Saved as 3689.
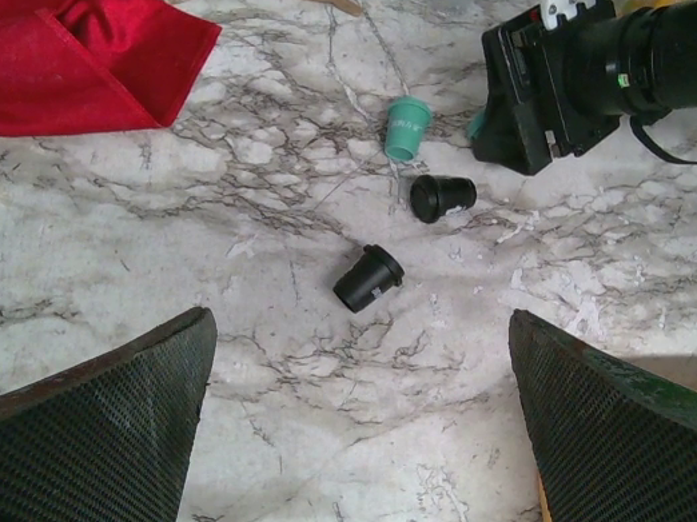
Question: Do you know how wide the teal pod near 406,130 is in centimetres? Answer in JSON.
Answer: {"answer_cm": 3.1}

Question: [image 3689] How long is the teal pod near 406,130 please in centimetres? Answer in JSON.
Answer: {"answer_cm": 4.9}

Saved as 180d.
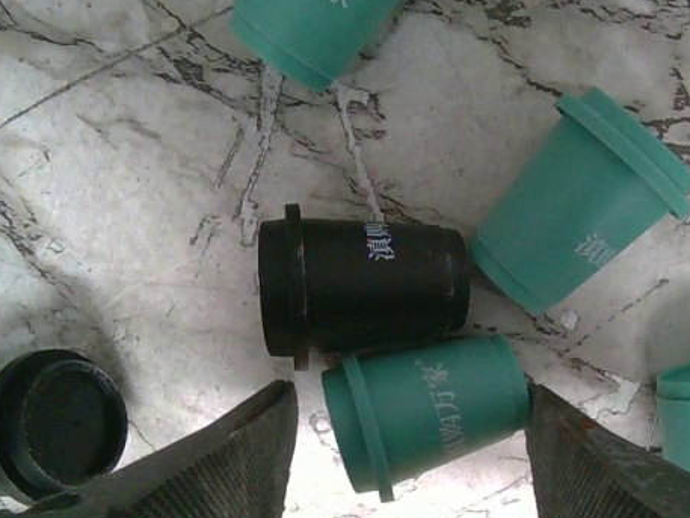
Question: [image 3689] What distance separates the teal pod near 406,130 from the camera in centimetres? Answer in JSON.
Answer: {"answer_cm": 39.9}

